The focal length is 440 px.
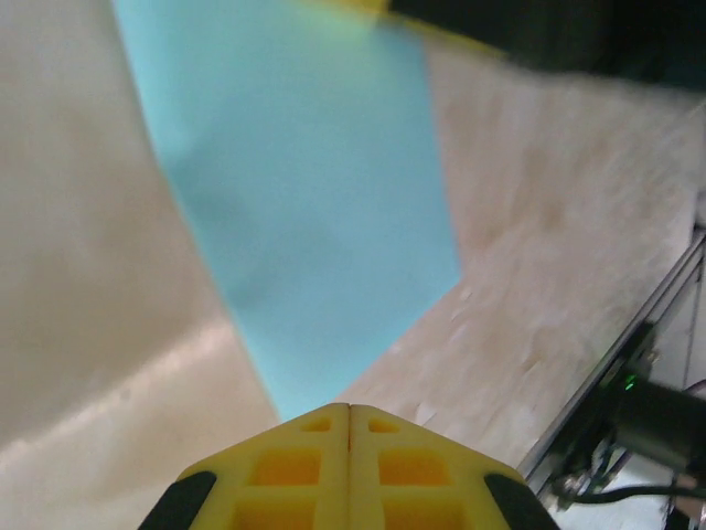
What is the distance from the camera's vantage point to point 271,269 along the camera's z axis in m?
0.125

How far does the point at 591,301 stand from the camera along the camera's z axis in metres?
0.307

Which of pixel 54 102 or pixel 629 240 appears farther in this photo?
pixel 629 240

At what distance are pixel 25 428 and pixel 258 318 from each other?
58mm

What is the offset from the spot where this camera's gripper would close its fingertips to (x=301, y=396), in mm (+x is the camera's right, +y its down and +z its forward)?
(-15, 8, 48)

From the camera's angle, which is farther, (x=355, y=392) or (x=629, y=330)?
(x=629, y=330)

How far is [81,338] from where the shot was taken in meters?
0.096

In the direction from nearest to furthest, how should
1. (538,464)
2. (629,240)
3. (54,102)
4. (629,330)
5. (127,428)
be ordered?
(54,102) → (127,428) → (538,464) → (629,240) → (629,330)

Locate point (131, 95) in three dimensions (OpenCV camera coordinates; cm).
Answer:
(-4.6, -3.7, 9.3)

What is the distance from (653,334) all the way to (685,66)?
1.409 ft

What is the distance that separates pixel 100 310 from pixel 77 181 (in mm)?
29

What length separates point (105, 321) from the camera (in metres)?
0.098

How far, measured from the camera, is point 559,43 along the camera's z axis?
9.1cm

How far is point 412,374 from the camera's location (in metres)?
0.180

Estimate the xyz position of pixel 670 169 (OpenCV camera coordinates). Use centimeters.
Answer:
(28.5, -8.7, 37.7)

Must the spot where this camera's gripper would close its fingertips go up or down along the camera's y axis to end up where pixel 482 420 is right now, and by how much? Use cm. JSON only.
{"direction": "down", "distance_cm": 4.6}

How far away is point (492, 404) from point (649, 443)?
7.46 inches

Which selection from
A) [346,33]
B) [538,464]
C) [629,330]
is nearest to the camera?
[346,33]

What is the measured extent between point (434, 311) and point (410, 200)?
0.165ft

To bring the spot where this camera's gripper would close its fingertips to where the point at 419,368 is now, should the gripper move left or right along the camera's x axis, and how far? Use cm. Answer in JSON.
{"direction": "right", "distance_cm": 3.0}

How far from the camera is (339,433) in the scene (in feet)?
0.255

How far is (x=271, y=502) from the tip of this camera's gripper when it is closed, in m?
0.036

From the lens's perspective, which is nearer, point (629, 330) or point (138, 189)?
point (138, 189)

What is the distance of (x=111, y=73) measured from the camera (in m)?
0.090

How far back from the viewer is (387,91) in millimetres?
142

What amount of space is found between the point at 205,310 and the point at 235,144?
4.4cm

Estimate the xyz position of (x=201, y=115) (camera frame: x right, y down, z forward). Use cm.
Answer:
(-3.5, -3.7, 10.4)
